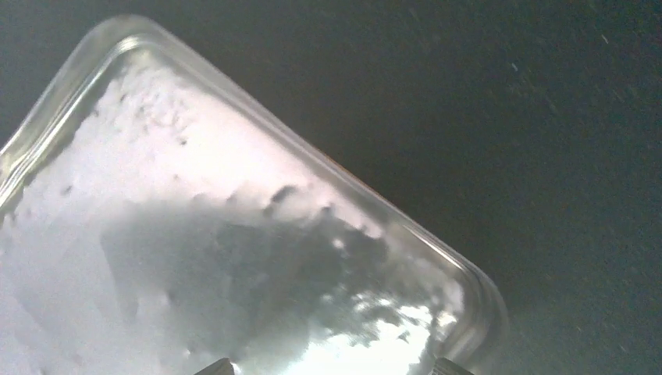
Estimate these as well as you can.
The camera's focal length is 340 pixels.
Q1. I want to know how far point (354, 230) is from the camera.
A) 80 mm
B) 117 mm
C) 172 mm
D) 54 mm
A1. B) 117 mm

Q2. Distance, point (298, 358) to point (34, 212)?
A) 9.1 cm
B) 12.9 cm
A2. B) 12.9 cm

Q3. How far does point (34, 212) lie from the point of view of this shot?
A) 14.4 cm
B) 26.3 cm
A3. A) 14.4 cm

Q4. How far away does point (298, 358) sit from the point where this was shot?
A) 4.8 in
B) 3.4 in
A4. A) 4.8 in

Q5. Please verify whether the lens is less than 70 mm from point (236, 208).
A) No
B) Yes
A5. A) No

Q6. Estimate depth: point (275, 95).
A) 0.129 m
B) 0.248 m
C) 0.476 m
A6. A) 0.129 m

